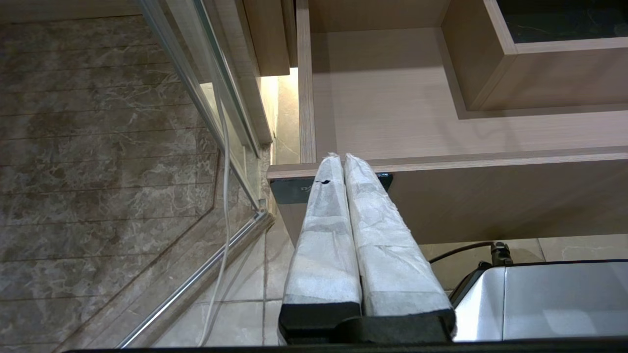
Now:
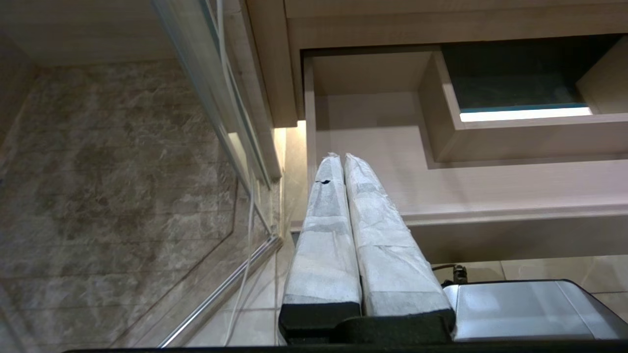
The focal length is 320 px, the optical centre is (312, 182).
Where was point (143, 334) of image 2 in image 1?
[100, 332]
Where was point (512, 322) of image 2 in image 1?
[581, 319]
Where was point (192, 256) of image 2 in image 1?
[163, 237]
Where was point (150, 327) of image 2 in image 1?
[109, 323]
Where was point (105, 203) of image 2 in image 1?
[61, 176]
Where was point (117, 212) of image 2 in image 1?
[75, 186]
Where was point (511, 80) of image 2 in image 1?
[560, 13]
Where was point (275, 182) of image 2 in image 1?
[265, 149]
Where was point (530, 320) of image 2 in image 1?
[606, 317]
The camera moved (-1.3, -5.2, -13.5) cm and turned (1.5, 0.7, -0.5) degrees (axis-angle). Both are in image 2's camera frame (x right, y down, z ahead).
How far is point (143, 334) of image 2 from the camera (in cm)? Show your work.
Match in image 1: (100, 332)
Lens distortion: small
Corrected for the turn = (100, 332) rotated by (-1.5, -0.7, 0.5) degrees = (90, 342)
Parallax in x = 90 - 143 = -53 px
Pixels from centre = 90 - 312 = -222 px
Depth = (focal length * move right - pixels from centre * move ahead) / parallax = (320 * (-1.3) - (-222) * (-13.5)) / (-53) = (-416 - 2997) / (-53) = -3413 / (-53) = 64.4 cm
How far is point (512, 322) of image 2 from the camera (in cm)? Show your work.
Match in image 1: (581, 319)
Lens distortion: small
Corrected for the turn = (581, 319) rotated by (-1.5, -0.7, 0.5) degrees = (576, 330)
Parallax in x = 576 - 512 = 64 px
Pixels from centre = 576 - 312 = 264 px
Depth = (focal length * move right - pixels from centre * move ahead) / parallax = (320 * (-1.3) - 264 * (-13.5)) / 64 = (-416 - (-3564)) / 64 = 3148 / 64 = 49.2 cm
